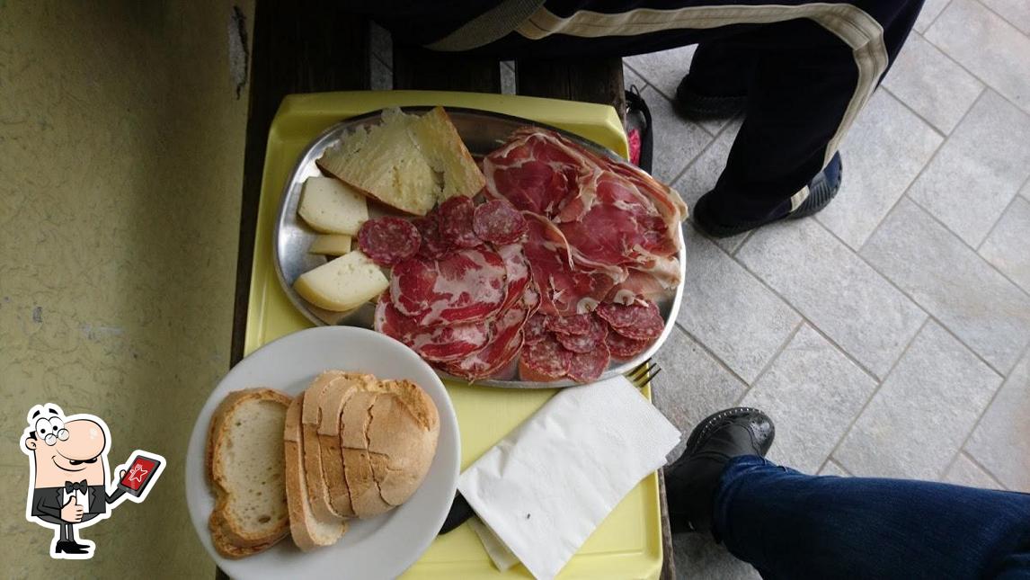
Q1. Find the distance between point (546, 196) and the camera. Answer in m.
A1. 0.676

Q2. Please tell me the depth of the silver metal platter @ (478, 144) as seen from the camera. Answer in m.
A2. 0.698

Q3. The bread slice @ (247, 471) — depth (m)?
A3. 0.535

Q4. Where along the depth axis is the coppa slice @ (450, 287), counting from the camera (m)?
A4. 0.643

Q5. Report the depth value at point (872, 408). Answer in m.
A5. 0.987

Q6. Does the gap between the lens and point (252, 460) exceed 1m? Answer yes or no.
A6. No.

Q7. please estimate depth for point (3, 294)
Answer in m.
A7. 0.439

